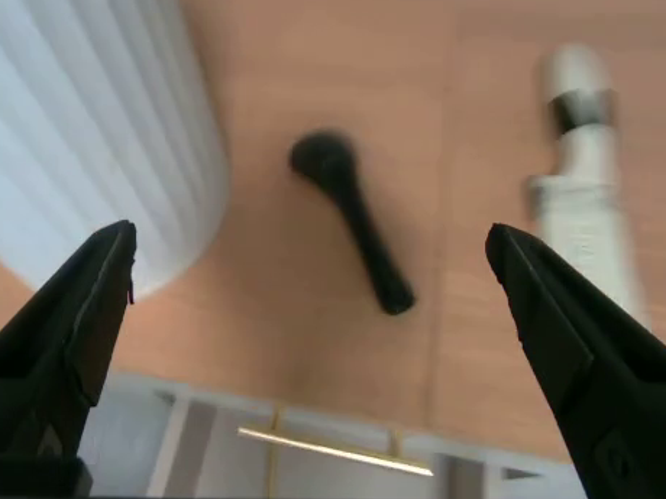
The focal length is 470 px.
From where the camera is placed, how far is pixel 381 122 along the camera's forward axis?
38.3 cm

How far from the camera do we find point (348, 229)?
324mm

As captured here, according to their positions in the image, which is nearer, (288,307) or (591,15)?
(288,307)

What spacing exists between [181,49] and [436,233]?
0.195 meters

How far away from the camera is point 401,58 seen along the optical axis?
42.3 centimetres

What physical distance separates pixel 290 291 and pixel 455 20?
0.316 meters

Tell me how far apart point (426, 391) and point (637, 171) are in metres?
0.228

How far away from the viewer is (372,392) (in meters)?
0.272

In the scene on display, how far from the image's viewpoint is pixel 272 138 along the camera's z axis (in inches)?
14.42

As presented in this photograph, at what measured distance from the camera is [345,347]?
0.284 meters

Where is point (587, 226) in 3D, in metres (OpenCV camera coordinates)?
(0.149, -0.014, 0.297)

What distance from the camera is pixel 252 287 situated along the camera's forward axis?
0.989ft

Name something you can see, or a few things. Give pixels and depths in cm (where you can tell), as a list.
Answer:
- knife (582,193): 30.6 cm
- spoon (352,220)

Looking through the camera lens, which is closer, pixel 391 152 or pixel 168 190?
pixel 168 190

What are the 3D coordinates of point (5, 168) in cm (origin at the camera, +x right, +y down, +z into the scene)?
(-13.6, -3.4, 18.1)

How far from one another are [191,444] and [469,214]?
430 millimetres

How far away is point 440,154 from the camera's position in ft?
1.201
